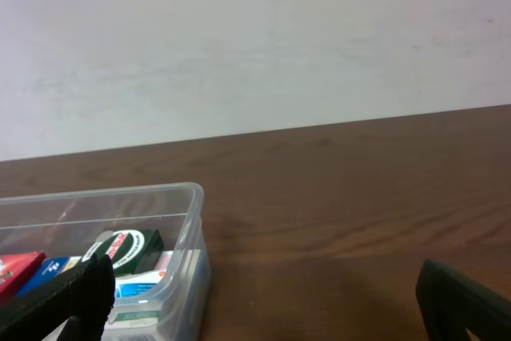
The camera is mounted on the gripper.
How deep is the container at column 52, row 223 relative to the fingertips, in the gripper's pointing direction? Measure in cm. Reply in plain English. In the gripper's forward direction, the gap from the tips to the container measures 19.1 cm.
For the next grasp on the container, shift left or shift right? Reply in plain English. The lateral correction needed for the container is to the left.
